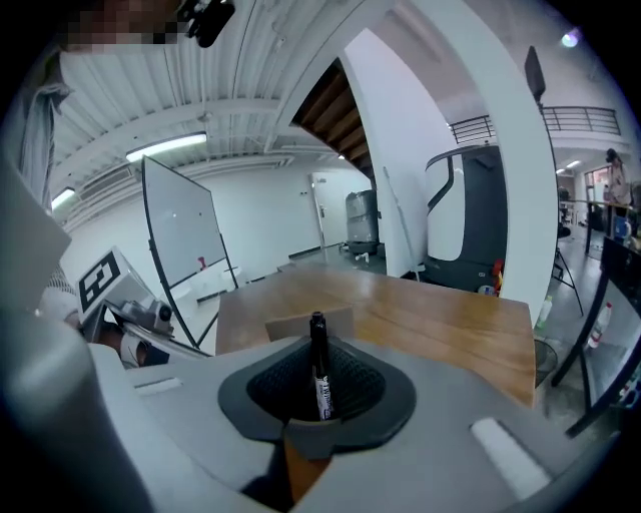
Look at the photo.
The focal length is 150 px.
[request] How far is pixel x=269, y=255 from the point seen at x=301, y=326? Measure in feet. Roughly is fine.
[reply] 11
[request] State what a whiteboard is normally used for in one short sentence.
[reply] It is used for writing and drawing with erasable markers.
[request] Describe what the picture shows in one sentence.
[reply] A wide-angle view shows a black marker upright in front of a wooden table, in a white-walled indoor space with a whiteboard on the left.
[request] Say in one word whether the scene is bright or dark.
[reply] Bright
